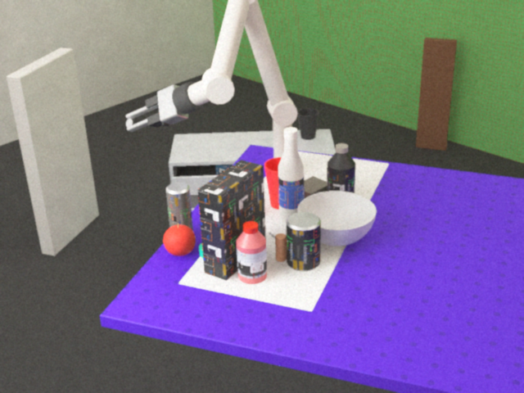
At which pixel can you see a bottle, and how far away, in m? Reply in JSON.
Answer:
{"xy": [341, 170], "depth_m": 1.784}

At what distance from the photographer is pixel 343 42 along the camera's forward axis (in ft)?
14.83

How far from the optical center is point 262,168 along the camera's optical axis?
1591 millimetres

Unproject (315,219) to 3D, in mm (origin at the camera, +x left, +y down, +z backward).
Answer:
(-114, 48, -1576)

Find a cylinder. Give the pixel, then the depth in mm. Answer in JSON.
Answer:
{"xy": [281, 247], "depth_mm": 1616}

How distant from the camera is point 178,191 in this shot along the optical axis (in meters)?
1.65

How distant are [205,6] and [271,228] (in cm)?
370.9

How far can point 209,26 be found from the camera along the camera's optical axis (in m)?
5.26

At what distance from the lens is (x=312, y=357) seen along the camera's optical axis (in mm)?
1358

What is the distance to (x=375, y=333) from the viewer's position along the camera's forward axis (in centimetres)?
141.2

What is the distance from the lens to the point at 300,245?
1.56m

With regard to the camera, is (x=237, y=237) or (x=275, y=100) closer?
(x=237, y=237)

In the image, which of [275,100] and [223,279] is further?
[275,100]

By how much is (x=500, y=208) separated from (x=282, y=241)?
58.0 centimetres

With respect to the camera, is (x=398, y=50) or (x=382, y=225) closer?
(x=382, y=225)

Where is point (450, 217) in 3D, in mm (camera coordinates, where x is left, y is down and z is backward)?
(-452, 50, -1782)

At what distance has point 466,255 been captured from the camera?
163.8 cm

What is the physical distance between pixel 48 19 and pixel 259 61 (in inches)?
113.55

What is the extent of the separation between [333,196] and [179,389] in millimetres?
1112
